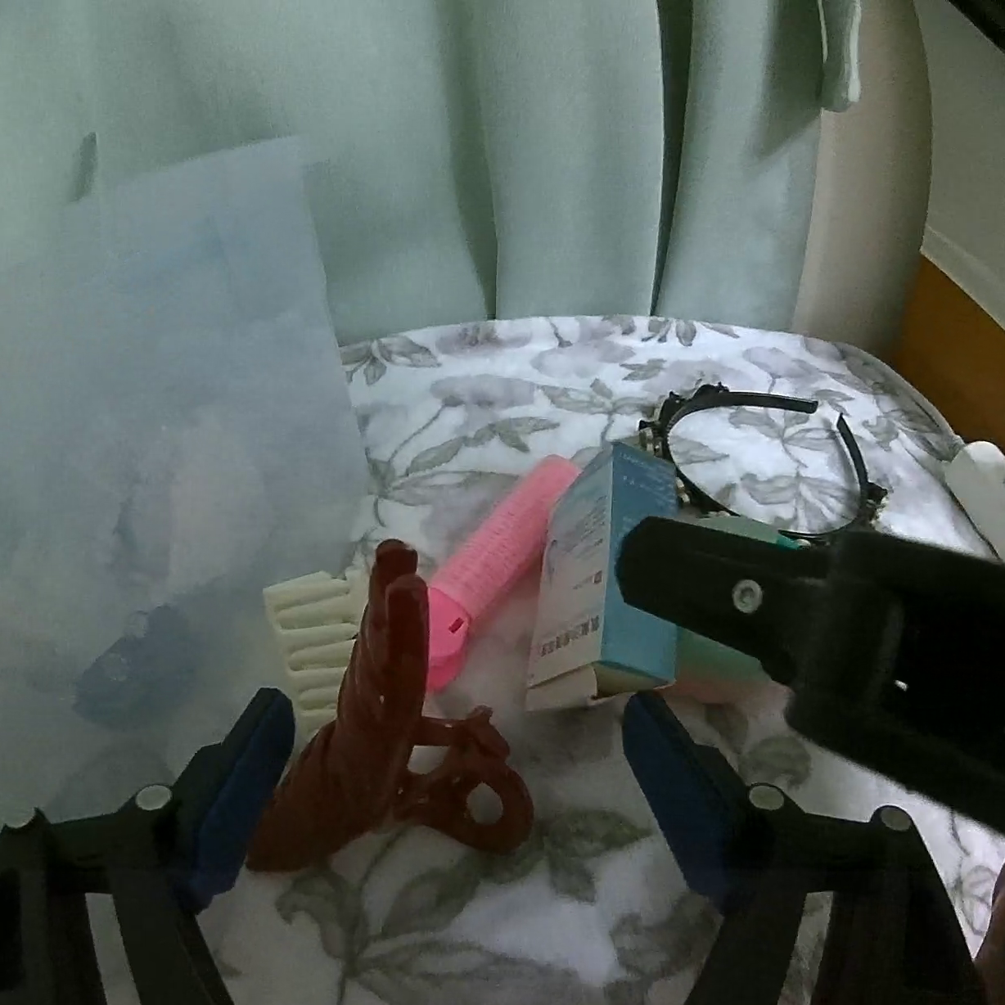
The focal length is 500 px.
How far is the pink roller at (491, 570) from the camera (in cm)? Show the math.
Physical size ≈ 2.4 cm
Edge pixels: (459, 547), (513, 586)
Size in the image = √((513 − 459)² + (586 − 547)²) = 67 px
Depth = focal length × physical size / size in the image = 500 × 2.4 / 67 = 17.9 cm
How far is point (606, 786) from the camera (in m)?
0.14
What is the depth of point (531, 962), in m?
0.11
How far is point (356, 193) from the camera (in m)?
0.25
